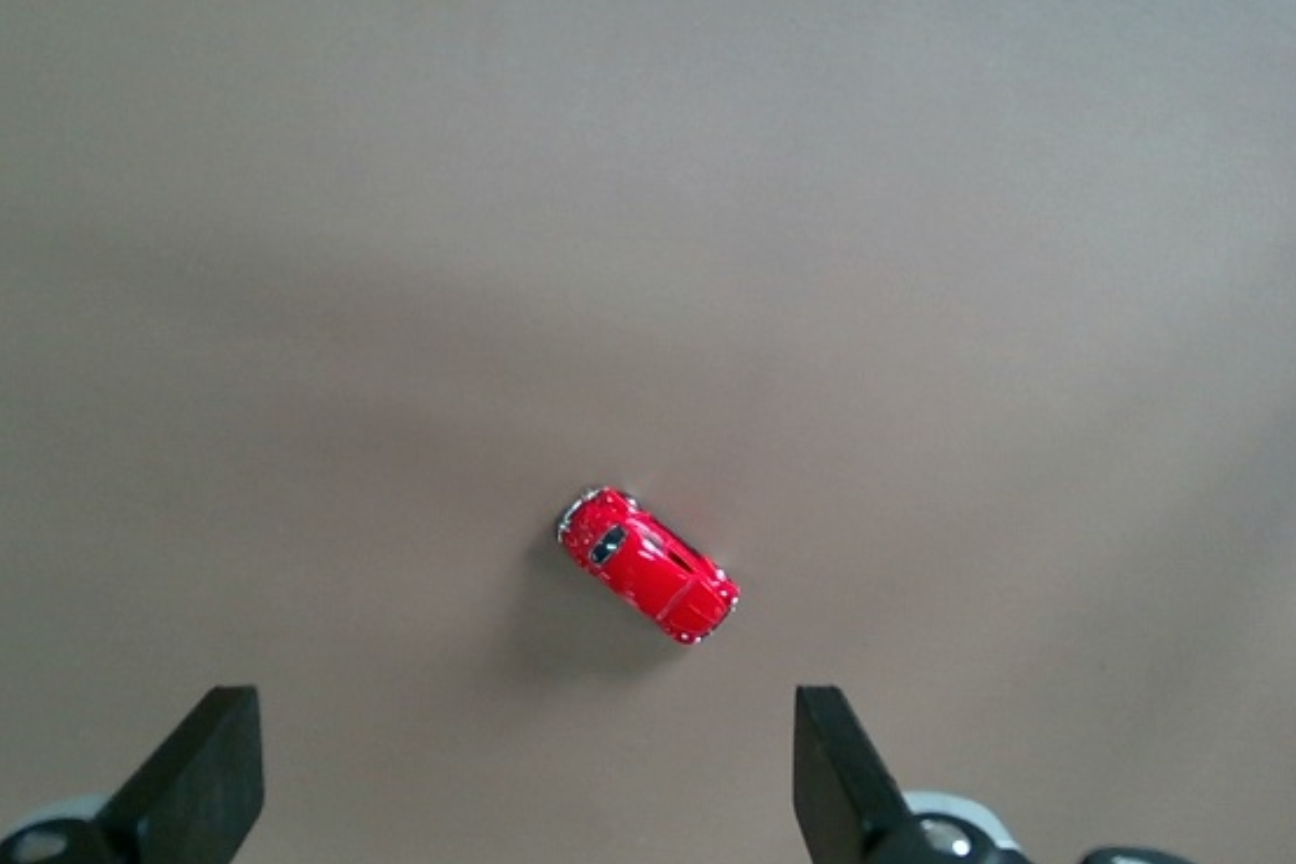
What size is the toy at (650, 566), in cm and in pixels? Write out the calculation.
True size ~ 10.8 cm
Edge pixels: (570, 504), (721, 622)
Size in pixels = sqrt((721 - 570)**2 + (622 - 504)**2) = 192 px
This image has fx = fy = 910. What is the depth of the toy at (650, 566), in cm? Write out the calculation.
Distance from the camera = focal length * true size / size in pixels = 910 * 10.8 / 192 = 51.2 cm
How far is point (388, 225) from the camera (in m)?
0.473
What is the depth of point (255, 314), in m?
0.477
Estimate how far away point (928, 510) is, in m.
0.530
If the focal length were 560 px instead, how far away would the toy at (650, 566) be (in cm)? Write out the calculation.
Distance from the camera = focal length * true size / size in pixels = 560 * 10.8 / 192 = 31.5 cm
